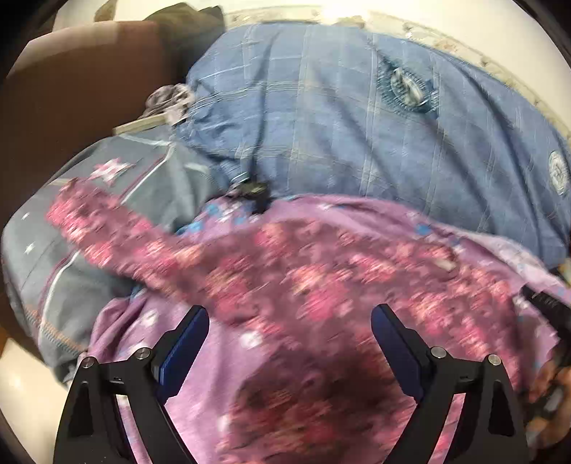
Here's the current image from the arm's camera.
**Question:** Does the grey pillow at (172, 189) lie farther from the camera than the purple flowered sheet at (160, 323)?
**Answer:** Yep

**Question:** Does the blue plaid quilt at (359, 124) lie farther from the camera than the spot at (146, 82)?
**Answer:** Nope

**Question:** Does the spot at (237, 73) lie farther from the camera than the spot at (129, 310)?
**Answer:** Yep

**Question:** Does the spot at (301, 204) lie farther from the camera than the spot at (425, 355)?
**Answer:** Yep

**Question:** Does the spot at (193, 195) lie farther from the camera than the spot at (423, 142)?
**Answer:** Yep

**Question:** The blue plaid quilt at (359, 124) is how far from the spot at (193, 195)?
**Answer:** About 34.8 centimeters

